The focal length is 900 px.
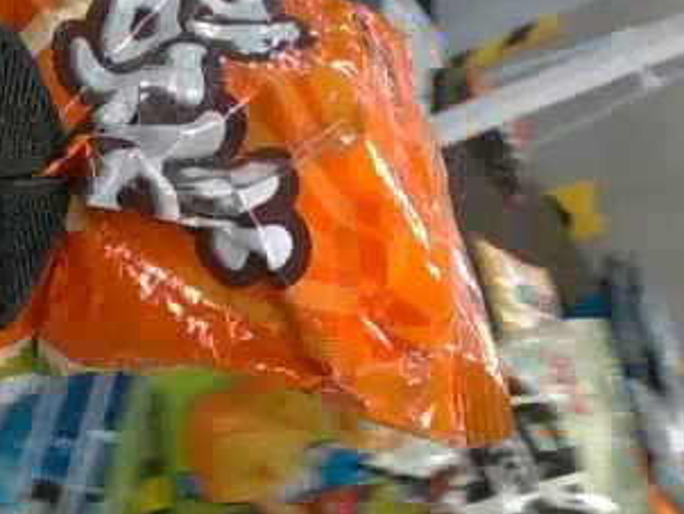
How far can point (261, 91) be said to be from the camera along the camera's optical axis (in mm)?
179

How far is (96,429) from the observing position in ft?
1.59

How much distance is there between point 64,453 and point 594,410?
26.9 centimetres

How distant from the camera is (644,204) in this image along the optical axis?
1.94 metres

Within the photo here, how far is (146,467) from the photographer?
0.39 m

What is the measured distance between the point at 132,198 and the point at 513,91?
1.353 ft

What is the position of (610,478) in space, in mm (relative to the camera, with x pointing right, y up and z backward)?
(112, -92, -380)

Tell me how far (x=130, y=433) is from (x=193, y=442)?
0.141ft

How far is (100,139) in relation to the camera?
168 mm

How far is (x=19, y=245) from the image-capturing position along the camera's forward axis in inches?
6.08

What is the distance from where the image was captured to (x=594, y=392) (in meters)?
0.41

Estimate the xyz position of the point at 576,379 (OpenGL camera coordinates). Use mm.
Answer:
(108, -56, -415)

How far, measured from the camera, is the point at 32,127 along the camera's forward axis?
0.16 m

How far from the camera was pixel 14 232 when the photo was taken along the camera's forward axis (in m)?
0.15

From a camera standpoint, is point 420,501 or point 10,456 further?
point 10,456

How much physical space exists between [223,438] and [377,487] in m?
0.07

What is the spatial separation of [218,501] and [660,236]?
181.0cm

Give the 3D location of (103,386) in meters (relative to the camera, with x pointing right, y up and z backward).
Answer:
(-0.131, -0.070, -0.503)
